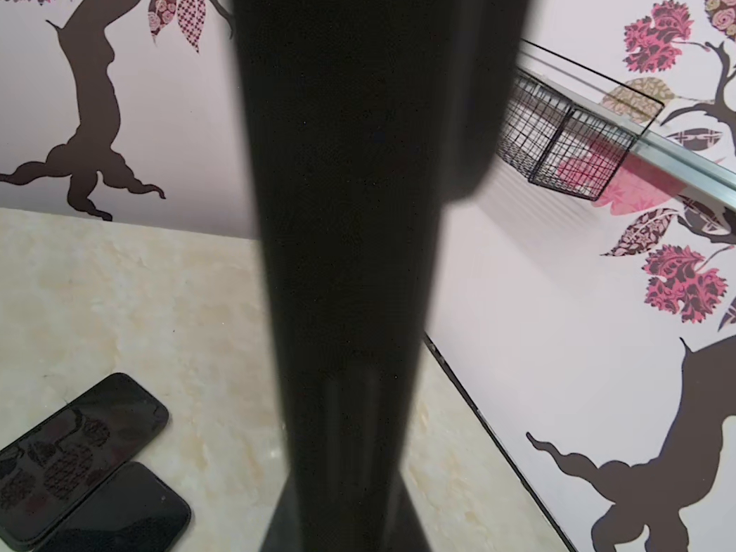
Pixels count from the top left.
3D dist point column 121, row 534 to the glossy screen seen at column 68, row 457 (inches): 3
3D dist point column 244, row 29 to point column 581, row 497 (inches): 29
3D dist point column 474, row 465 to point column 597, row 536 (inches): 6
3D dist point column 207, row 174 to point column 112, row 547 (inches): 21
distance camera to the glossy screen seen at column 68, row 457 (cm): 40
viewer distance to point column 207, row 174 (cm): 76
